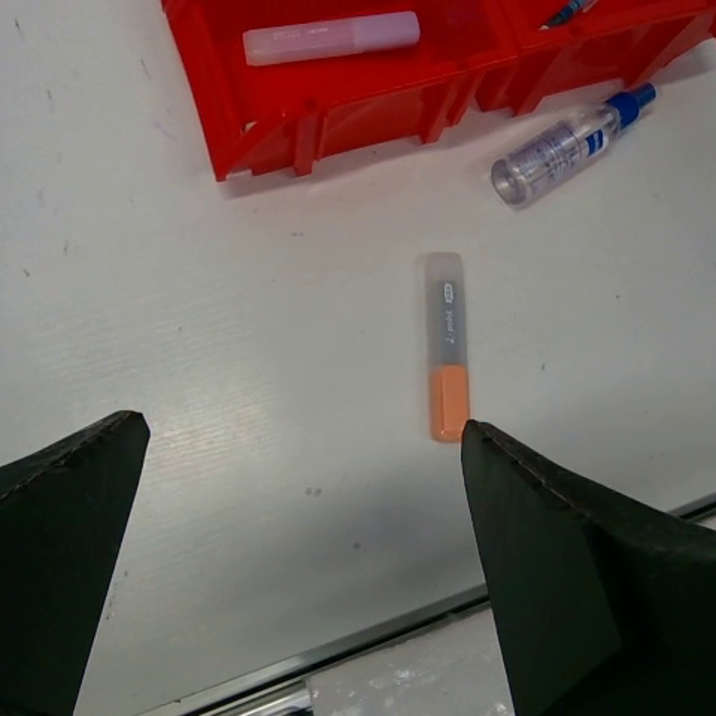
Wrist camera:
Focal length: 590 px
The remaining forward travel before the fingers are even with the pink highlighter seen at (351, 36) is 32.7 centimetres.
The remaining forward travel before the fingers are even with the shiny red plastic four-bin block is 21.5 centimetres.
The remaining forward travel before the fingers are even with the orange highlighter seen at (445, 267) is 20.4 centimetres.
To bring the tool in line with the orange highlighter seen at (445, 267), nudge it right.
